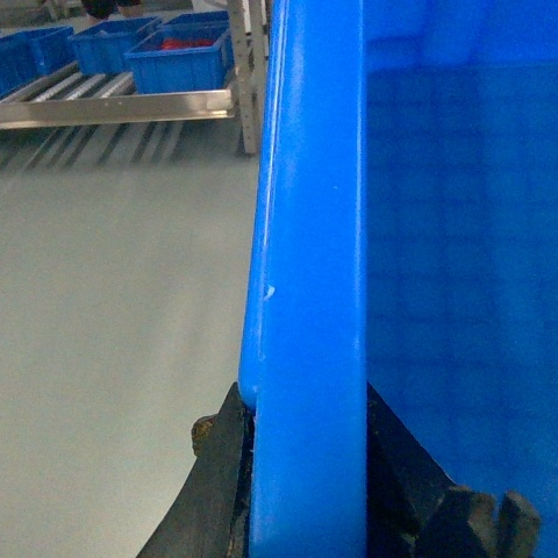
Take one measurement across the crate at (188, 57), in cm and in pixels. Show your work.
Physical span ≈ 38.2 cm
Edge pixels: (127, 62), (229, 55)
Span in pixels = √((229 − 127)² + (62 − 55)²) = 102 px
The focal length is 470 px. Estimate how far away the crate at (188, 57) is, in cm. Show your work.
Distance = focal length × physical span / span in pixels = 470 × 38.2 / 102 = 176.0 cm
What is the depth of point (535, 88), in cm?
25.4
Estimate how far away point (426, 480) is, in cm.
6.4
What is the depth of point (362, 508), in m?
0.07
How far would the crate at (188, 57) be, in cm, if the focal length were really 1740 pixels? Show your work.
Distance = focal length × physical span / span in pixels = 1740 × 38.2 / 102 = 651.6 cm
